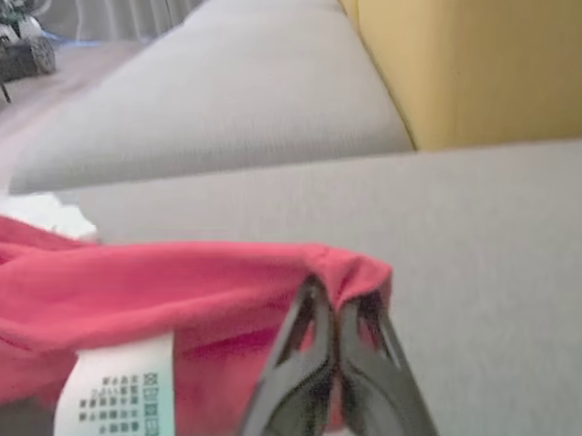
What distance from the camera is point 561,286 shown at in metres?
0.292

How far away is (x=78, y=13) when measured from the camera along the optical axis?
363.3 centimetres

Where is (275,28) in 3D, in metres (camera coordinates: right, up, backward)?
(-0.034, 0.435, -1.183)

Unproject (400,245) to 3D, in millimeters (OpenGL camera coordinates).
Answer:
(74, -18, -346)

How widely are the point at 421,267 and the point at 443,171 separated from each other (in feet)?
0.486

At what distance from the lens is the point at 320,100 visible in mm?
729

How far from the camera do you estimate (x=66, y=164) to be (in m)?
0.701

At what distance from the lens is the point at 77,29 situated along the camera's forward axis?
145.25 inches

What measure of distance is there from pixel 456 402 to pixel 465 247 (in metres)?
0.124

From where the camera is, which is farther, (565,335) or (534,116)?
(534,116)

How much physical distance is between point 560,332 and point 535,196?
15.0 centimetres

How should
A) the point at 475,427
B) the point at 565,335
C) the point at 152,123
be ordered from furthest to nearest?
the point at 152,123 > the point at 565,335 > the point at 475,427

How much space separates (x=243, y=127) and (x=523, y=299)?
1.554ft

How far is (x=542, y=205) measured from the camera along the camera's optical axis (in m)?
0.371

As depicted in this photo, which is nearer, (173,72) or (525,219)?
(525,219)

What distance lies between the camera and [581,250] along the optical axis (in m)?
0.318

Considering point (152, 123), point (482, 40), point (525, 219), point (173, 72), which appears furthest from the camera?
point (173, 72)

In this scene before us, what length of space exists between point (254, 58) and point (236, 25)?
0.379m

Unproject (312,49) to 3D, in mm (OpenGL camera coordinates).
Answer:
(43, 317, -965)

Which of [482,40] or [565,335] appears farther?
[482,40]

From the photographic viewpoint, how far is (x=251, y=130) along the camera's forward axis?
0.679 meters

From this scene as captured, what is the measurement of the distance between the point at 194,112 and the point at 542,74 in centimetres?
45.4

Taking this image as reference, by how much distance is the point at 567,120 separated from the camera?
0.575m
